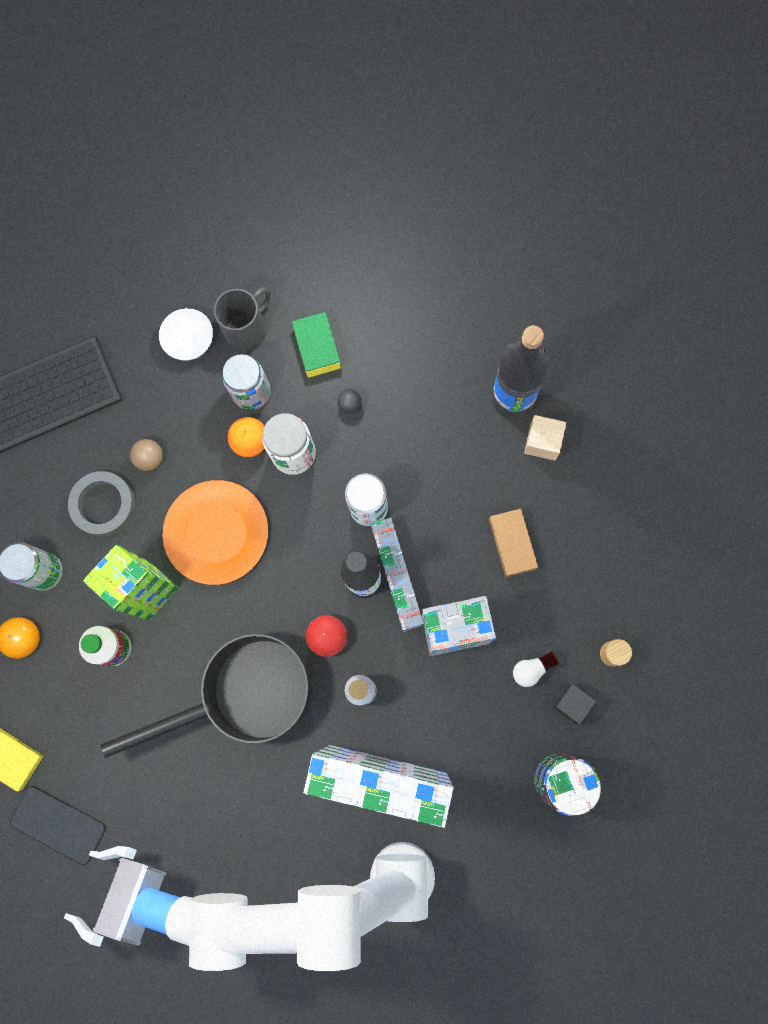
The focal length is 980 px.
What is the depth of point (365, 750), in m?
1.62
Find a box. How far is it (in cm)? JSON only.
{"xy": [458, 625], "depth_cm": 149.4}
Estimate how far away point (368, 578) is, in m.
1.52
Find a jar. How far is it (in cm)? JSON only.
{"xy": [246, 382], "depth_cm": 163.8}
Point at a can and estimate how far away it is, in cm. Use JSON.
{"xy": [366, 499], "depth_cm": 158.0}
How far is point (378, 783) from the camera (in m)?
1.32
